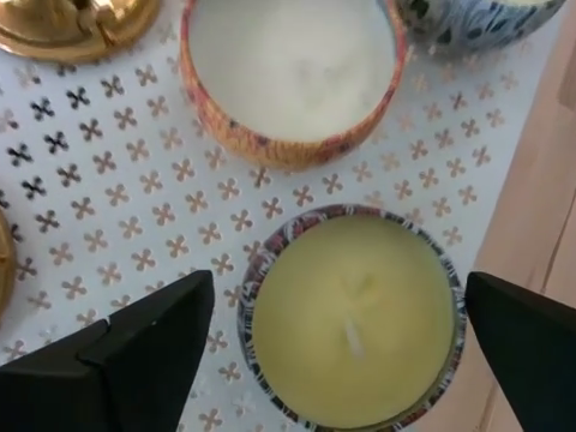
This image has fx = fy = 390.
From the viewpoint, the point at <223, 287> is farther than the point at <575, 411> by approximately 65 mm.
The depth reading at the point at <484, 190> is 142 mm.
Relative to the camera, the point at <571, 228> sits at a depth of 305 mm.
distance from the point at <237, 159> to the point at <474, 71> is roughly 96 mm
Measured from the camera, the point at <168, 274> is 129 mm away.
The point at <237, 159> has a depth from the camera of 133 mm.
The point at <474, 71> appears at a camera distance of 145 mm.
